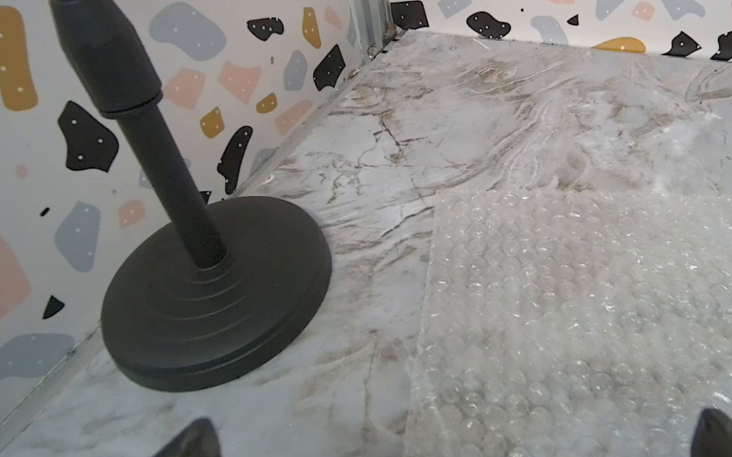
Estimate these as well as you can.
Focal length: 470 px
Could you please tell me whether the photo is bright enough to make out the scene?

Yes, the scene is well lit and easy to make out.

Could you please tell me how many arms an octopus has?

Eight

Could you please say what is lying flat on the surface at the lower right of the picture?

A sheet of bubble wrap

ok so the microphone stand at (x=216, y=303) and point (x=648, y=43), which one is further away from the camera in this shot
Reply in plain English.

Between the microphone stand at (x=216, y=303) and point (x=648, y=43), the object deeper in the scene is point (x=648, y=43).

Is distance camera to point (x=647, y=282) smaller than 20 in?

Yep

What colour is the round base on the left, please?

Dark grey or black

